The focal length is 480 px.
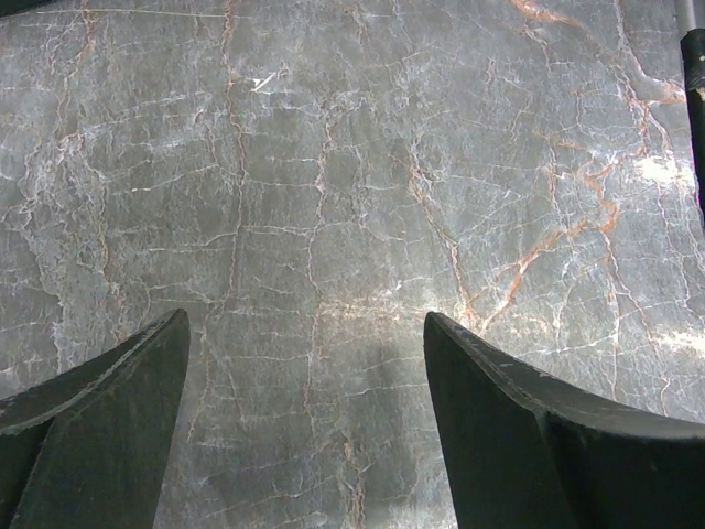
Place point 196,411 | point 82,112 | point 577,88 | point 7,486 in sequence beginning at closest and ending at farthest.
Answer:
point 7,486
point 196,411
point 82,112
point 577,88

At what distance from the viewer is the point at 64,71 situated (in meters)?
0.193

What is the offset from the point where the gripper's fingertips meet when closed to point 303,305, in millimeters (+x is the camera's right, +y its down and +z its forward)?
(-5, -3, 31)

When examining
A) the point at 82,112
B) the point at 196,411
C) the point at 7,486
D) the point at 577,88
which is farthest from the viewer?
the point at 577,88

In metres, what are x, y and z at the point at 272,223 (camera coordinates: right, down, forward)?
(-0.032, -0.016, 0.187)

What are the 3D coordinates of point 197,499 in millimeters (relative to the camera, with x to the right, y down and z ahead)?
(-53, 80, 157)

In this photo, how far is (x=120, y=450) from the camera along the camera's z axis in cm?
9.1

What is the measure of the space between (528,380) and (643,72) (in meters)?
0.200

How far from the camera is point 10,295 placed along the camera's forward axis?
167mm

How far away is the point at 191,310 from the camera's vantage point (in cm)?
17.4

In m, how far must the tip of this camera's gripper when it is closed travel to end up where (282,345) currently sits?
0.031

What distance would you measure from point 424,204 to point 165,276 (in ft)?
0.348

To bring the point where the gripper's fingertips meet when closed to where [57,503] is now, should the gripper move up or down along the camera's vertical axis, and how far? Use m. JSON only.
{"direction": "down", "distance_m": 0.017}

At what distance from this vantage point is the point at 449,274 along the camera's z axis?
19.0 centimetres

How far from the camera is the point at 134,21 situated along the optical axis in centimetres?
20.4

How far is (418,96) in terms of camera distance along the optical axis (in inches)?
8.28

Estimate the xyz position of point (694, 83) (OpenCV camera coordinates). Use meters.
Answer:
(0.157, -0.083, 0.230)

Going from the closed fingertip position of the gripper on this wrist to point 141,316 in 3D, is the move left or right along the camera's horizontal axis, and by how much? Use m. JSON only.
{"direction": "left", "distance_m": 0.065}

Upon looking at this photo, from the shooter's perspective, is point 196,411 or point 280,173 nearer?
point 196,411

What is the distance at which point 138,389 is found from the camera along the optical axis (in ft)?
0.328

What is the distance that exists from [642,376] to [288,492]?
13.9cm

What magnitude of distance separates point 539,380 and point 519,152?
0.138 m

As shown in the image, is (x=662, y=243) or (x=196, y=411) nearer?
(x=196, y=411)

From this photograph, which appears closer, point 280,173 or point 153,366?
point 153,366

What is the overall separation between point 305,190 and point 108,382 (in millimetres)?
120

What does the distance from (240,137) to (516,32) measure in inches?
5.39

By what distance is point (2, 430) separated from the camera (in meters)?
0.061
